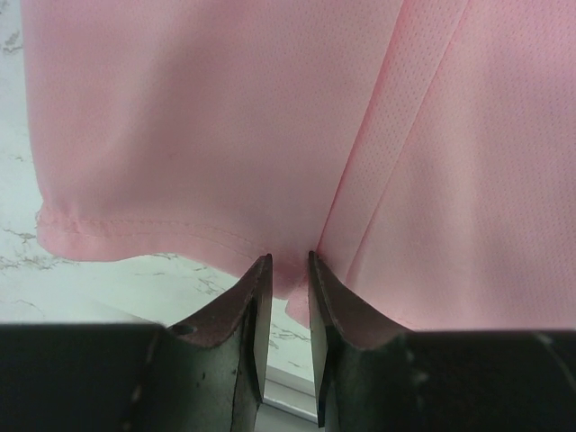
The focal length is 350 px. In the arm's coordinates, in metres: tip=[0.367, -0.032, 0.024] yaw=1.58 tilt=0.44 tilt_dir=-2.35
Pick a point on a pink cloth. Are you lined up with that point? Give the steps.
Pink cloth: pixel (392, 137)
Going straight down, the gripper lands at: (294, 251)
Offset right in the picture ≈ 0.033 m
Offset up in the picture ≈ 0.054 m
Picture right, in the arm's axes = (cos(yaw), sin(yaw)) = (cos(1.58), sin(1.58)) = (-0.009, 1.000)
Picture up, in the arm's axes = (-sin(yaw), cos(yaw)) = (-1.000, -0.009)
Move = offset right * picture right + offset up * picture up = 0.033 * (-0.009, 1.000) + 0.054 * (-1.000, -0.009) = (-0.054, 0.033) m
New position = tip + move = (0.367, -0.032) + (-0.054, 0.033) = (0.313, 0.001) m
Length of the move = sqrt((-0.054)^2 + 0.033^2) = 0.063 m
Lined up (within 0.02 m)? 0.063 >= 0.02, so no
